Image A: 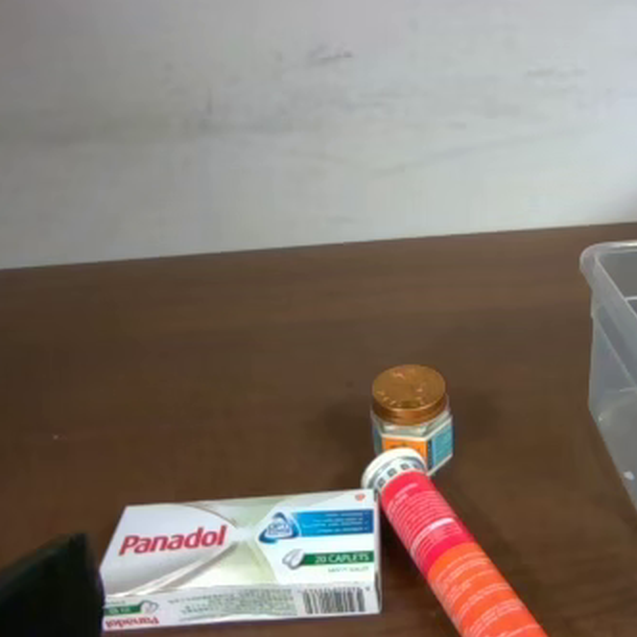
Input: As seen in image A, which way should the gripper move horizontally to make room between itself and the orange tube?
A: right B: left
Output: B
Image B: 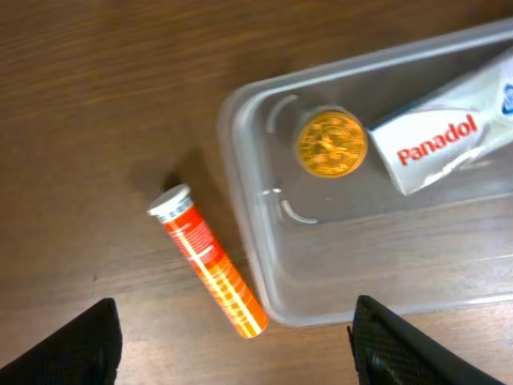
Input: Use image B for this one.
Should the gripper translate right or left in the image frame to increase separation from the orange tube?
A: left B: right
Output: B
